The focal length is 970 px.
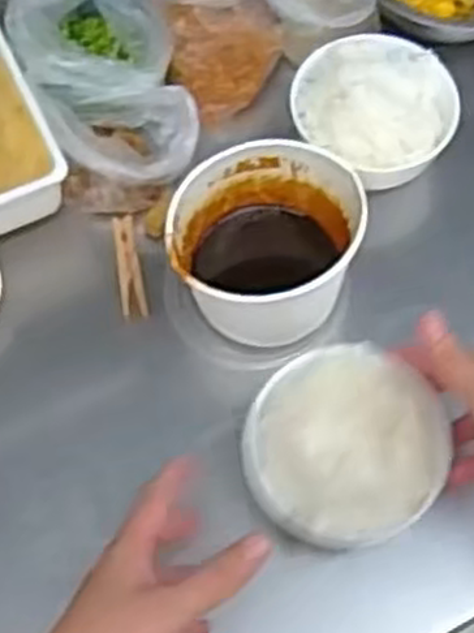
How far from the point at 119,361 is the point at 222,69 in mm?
207

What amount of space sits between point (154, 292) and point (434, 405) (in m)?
0.19

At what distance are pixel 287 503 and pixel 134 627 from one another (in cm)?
11.9

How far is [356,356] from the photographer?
530mm

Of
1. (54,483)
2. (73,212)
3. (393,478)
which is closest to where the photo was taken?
(393,478)

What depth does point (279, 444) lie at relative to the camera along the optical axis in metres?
0.51

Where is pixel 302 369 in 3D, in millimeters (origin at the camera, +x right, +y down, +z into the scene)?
(36, 29, 535)

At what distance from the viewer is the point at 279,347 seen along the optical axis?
599 millimetres

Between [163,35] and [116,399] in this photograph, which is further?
[163,35]

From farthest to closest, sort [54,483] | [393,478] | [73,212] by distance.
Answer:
[73,212]
[54,483]
[393,478]

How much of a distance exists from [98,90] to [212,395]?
8.15 inches

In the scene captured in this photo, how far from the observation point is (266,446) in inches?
20.49

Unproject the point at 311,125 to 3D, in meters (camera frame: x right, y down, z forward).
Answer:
(0.048, -0.121, 0.610)

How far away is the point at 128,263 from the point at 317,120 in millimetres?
149

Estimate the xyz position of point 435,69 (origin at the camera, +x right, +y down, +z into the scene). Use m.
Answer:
(0.130, -0.161, 0.622)

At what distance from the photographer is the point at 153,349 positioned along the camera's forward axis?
0.60 m

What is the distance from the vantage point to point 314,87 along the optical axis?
61.7 cm

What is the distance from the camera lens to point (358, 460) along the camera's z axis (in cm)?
50.4

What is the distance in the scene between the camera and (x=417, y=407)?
52.1cm

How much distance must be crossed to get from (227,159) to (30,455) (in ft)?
0.68

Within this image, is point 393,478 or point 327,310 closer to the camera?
point 393,478

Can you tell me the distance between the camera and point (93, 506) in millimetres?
567

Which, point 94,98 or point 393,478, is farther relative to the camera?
point 94,98
